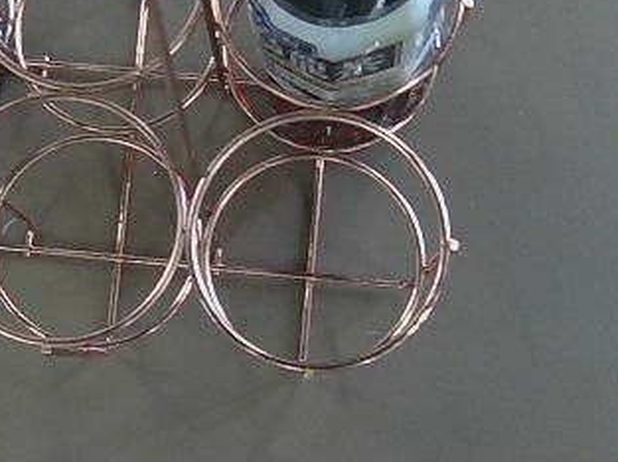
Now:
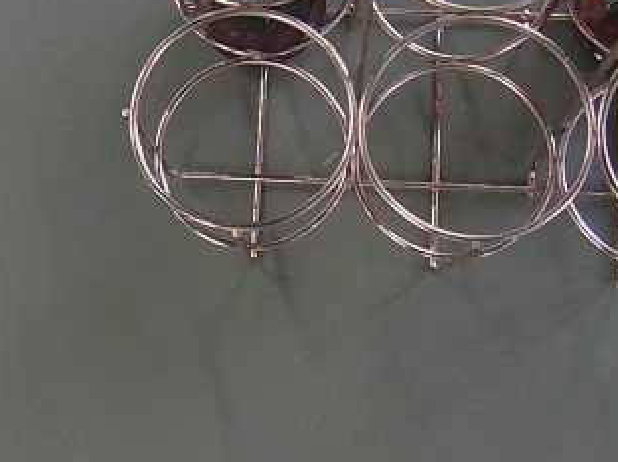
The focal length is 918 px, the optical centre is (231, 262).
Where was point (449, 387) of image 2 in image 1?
out of view
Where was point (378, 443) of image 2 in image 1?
out of view
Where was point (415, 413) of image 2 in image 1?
out of view
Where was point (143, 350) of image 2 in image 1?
out of view
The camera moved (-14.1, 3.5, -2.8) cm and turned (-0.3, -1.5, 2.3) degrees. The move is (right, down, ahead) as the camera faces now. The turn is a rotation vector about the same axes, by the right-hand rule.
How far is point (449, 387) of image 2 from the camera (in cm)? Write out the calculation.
In image 1: out of view, so can't triangulate
Depth by eye ≈ 43.9 cm
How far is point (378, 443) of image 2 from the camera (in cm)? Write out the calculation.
In image 1: out of view, so can't triangulate
Depth by eye ≈ 43.9 cm
